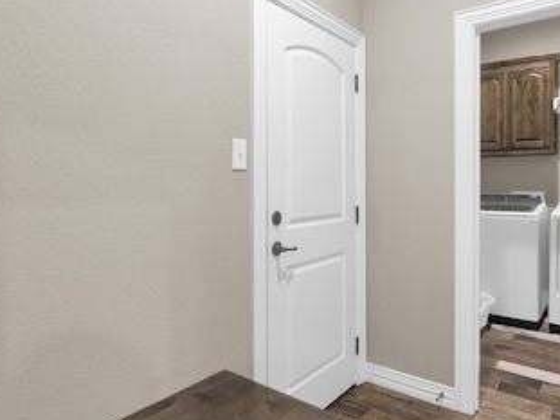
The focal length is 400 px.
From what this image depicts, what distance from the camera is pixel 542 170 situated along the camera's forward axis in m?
3.65

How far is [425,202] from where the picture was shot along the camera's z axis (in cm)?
222

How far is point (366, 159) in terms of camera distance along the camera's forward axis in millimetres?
2415

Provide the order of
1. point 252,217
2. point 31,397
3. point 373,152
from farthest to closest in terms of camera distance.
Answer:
1. point 373,152
2. point 252,217
3. point 31,397

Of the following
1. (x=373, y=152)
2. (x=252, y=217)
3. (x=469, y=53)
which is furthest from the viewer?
(x=373, y=152)

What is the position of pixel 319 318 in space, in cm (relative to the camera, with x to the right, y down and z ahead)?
(22, 56, 212)

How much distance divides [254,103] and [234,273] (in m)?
0.70

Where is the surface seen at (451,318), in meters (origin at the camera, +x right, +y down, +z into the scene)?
(0.94, 0.58, 2.18)

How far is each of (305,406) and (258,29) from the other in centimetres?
144

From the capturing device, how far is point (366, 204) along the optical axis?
245 cm

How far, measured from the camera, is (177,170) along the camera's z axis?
1.40 m

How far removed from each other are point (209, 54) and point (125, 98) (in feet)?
1.33

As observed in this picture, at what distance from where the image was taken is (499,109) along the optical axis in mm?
3595

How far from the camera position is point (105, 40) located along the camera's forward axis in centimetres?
117

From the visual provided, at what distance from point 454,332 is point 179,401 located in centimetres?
151

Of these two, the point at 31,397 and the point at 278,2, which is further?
the point at 278,2

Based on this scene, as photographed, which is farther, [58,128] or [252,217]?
[252,217]

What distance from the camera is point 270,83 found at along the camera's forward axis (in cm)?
175

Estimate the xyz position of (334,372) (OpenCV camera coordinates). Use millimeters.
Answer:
(308, 881, 2248)

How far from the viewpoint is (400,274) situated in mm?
2350

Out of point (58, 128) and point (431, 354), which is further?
point (431, 354)

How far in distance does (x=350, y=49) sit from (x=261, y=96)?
90 centimetres

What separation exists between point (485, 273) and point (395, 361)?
1.55 meters
